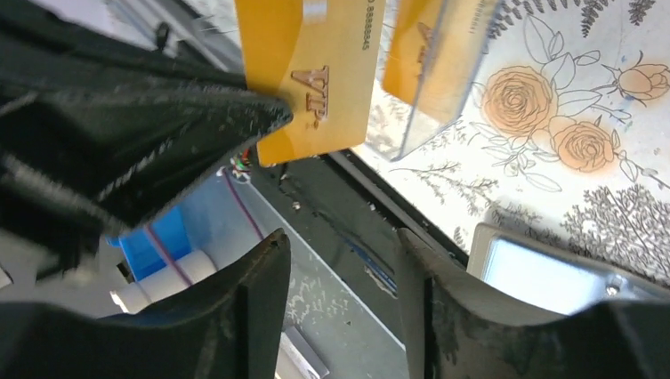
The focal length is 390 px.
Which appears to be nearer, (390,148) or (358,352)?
(390,148)

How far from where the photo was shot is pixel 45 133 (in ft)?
0.40

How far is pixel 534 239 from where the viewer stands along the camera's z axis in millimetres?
228

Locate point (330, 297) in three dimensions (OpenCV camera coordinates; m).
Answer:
(-0.005, 0.127, 0.454)

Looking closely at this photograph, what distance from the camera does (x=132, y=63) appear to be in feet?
0.42

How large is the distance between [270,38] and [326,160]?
223mm

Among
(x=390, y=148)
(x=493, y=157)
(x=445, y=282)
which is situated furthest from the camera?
(x=390, y=148)

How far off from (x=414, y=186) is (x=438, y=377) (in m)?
0.22

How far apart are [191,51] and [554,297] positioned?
1.418ft

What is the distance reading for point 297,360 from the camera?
1.913 feet

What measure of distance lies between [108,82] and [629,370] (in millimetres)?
138

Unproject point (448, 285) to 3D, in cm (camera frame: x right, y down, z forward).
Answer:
(2.6, 2.2, 8.8)

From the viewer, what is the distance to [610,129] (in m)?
0.18

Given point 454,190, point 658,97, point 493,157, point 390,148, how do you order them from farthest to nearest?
point 390,148 > point 454,190 > point 493,157 > point 658,97

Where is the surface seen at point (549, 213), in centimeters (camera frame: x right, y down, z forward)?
(12.6, 1.4, 22.2)

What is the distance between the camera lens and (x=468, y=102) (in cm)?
22.9

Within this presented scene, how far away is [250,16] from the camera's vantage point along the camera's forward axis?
0.12 meters

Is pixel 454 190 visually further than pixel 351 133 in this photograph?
Yes

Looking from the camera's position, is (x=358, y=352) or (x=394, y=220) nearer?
(x=394, y=220)

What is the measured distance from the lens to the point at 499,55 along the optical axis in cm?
20.5

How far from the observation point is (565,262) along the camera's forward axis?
215 millimetres

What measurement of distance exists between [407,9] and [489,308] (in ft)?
0.65

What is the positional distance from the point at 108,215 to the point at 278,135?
7.2 cm
